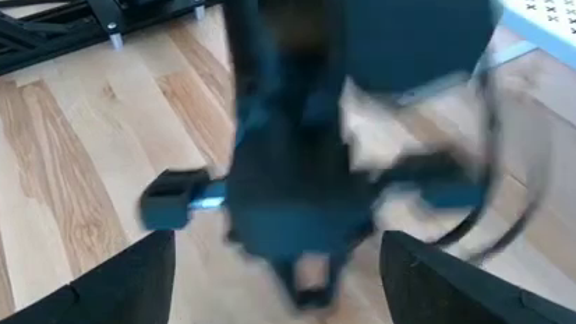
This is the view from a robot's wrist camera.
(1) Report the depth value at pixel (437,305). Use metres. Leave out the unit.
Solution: 0.084
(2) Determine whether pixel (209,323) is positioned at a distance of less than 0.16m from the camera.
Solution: nope
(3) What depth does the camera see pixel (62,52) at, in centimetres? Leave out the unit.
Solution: 49.1
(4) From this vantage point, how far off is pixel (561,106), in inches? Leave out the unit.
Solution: 17.7
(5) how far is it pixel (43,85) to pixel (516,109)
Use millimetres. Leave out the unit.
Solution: 473
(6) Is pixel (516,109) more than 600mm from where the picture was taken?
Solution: nope
